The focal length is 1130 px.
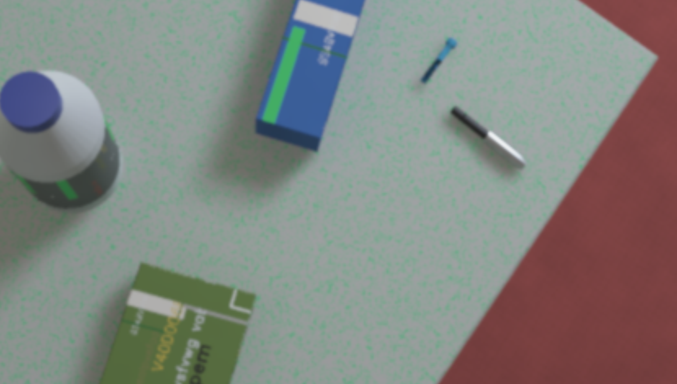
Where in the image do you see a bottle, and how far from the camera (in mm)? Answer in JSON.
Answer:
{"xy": [56, 141], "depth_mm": 625}

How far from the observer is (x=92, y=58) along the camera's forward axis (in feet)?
2.50

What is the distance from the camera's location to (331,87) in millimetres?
733

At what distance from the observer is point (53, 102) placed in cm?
60.3

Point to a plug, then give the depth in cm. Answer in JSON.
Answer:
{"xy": [491, 139], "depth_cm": 75.9}

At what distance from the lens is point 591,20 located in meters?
0.79

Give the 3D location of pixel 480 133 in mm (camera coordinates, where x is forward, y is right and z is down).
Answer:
(762, 96, -40)

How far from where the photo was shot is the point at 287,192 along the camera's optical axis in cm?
75.2

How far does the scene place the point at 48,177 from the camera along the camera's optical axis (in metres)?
0.64

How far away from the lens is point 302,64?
28.93 inches

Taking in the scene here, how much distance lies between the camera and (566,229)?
5.182 ft

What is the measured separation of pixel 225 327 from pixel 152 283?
0.05 metres

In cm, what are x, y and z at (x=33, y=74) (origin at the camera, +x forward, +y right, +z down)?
(60.5, -15.9, -6.2)

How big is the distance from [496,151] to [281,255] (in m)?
0.16

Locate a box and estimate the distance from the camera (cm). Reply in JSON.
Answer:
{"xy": [327, 8], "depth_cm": 74.4}

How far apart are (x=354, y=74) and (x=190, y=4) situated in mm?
121
